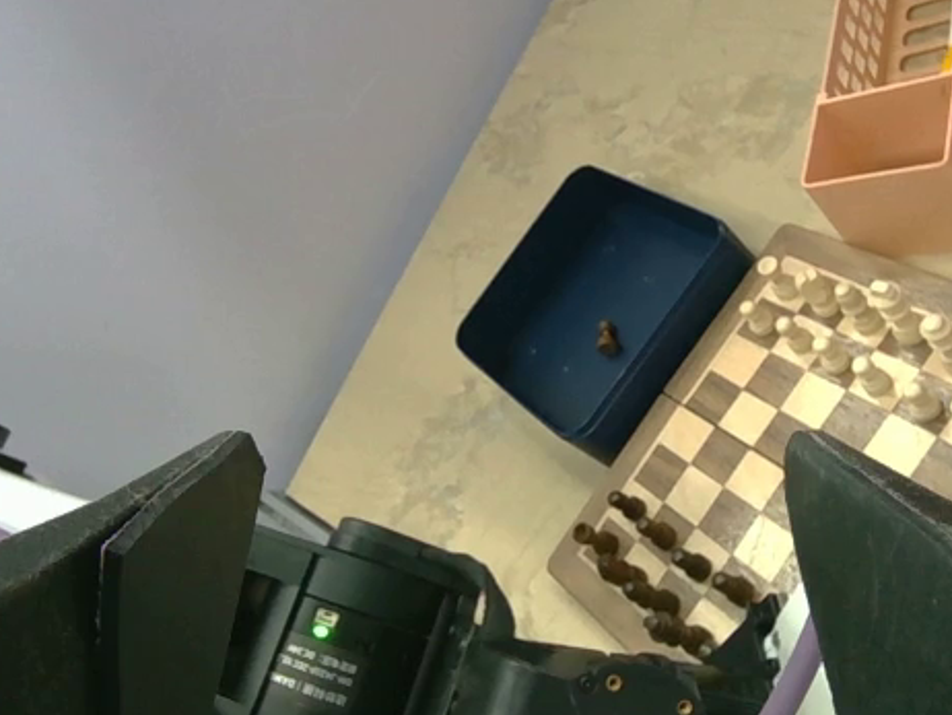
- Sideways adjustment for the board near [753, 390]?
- right by 6 inches
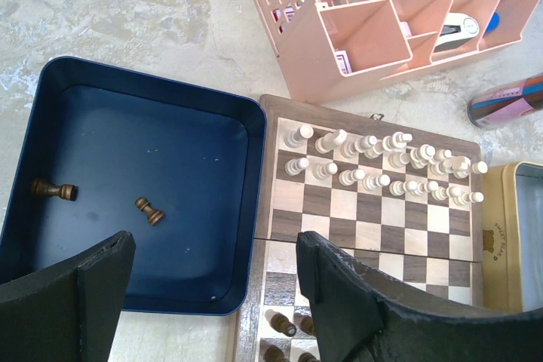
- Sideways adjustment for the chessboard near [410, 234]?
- right by 8 inches
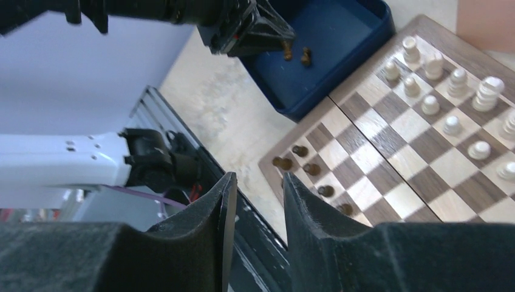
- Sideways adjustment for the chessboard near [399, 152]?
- right by 6 inches
